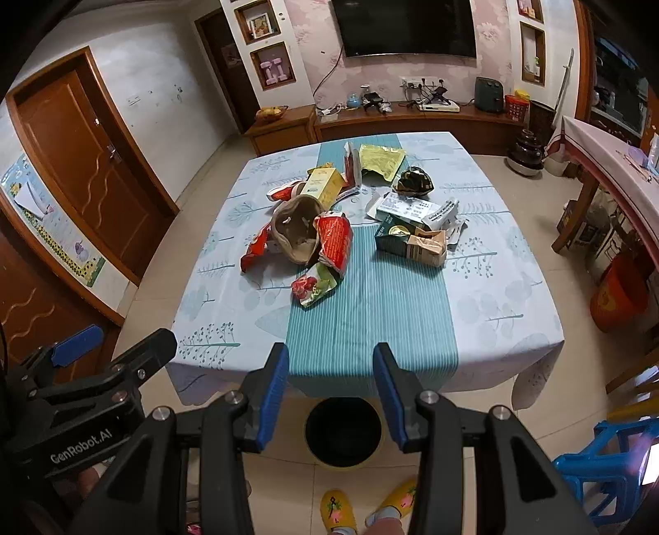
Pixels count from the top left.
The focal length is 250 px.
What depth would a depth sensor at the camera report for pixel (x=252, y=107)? It's roughly 276 cm from the lens.
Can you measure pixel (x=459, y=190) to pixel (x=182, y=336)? Just about 60 cm.
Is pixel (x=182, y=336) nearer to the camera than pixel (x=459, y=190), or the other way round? The nearer one is pixel (x=182, y=336).
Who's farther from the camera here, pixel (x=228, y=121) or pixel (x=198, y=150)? The more distant is pixel (x=228, y=121).
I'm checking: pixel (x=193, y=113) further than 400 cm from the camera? nope
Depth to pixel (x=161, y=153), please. That's 180 cm.
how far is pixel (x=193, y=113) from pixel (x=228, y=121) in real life Estimated: 81 cm.
